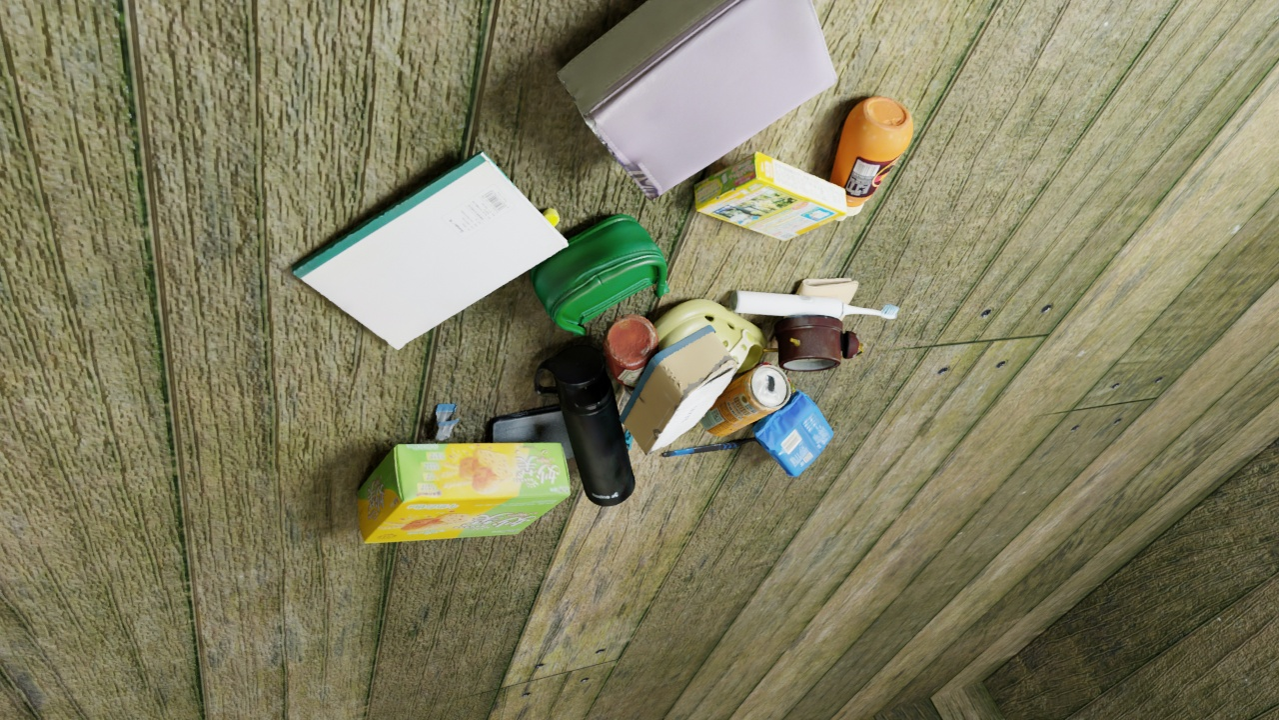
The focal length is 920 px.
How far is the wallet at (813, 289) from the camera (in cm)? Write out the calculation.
Edge pixels: (767, 346), (858, 285)
Real size parallel to the image plane ≈ 13.9 cm
Size in pixels = √((858 - 767)² + (346 - 285)²) = 110 px
Depth = focal length × real size / size in pixels = 920 × 13.9 / 110 = 116.3 cm
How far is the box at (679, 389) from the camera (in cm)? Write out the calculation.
Edge pixels: (623, 426), (727, 350)
Real size parallel to the image plane ≈ 14.0 cm
Size in pixels = √((727 - 623)² + (426 - 350)²) = 129 px
Depth = focal length × real size / size in pixels = 920 × 14.0 / 129 = 99.8 cm
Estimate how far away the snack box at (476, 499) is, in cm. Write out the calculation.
Edge pixels: (357, 495), (570, 486)
Real size parallel to the image plane ≈ 25.3 cm
Size in pixels = √((570 - 357)² + (495 - 486)²) = 213 px
Depth = focal length × real size / size in pixels = 920 × 25.3 / 213 = 109.3 cm
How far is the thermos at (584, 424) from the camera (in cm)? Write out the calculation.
Edge pixels: (558, 350), (629, 496)
Real size parallel to the image plane ≈ 19.5 cm
Size in pixels = √((629 - 558)² + (496 - 350)²) = 162 px
Depth = focal length × real size / size in pixels = 920 × 19.5 / 162 = 110.7 cm
